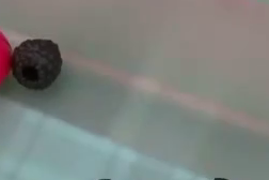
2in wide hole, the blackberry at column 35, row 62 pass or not yep
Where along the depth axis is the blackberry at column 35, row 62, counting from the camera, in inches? 6.2
